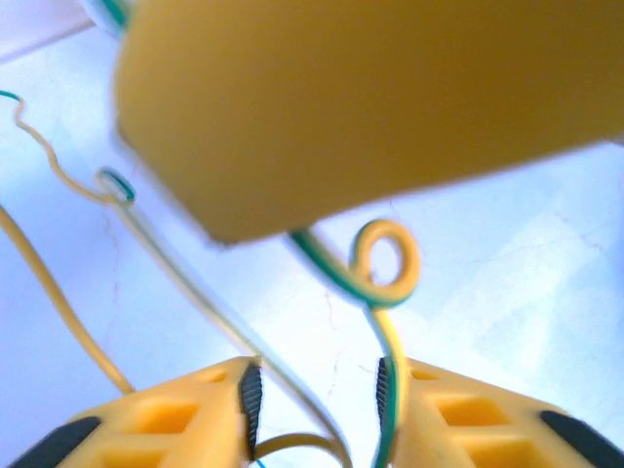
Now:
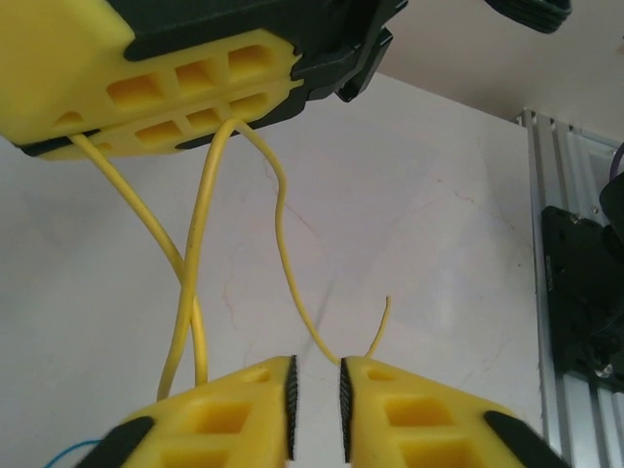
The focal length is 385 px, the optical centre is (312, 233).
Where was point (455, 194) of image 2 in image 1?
[580, 238]
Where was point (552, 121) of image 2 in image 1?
out of view
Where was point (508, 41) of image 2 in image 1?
out of view
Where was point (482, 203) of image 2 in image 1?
[610, 253]
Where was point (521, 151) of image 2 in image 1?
out of view
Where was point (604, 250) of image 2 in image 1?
out of view
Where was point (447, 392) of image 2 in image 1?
on the gripper
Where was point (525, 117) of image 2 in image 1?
out of view
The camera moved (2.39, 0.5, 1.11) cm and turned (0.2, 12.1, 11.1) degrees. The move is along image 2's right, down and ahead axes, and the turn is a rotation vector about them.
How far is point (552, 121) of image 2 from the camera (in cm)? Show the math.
Same point in image 1: out of view, so can't triangulate
Depth by eye: about 56.8 cm
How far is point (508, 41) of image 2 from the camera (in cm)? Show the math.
Same point in image 1: out of view, so can't triangulate
Depth by eye: about 51.9 cm
